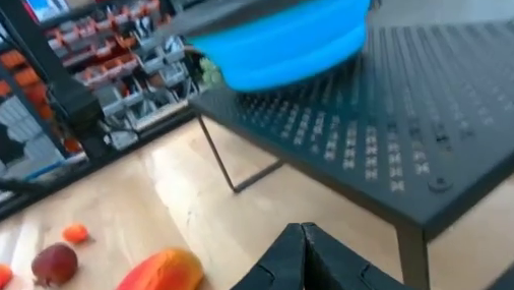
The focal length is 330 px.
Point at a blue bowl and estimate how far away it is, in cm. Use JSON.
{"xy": [280, 49], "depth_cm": 25.0}
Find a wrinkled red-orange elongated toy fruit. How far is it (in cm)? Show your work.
Position in the image: (161, 283)
Opposite edges: (126, 276), (202, 276)
Apparent size = 202 - 126 = 76 px
Actual size ≈ 6.8 cm
Distance = focal length * actual size / apparent size = 330 * 6.8 / 76 = 29.5 cm
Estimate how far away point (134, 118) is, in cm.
226.5
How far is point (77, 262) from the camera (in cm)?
43.2
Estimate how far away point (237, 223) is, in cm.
38.9
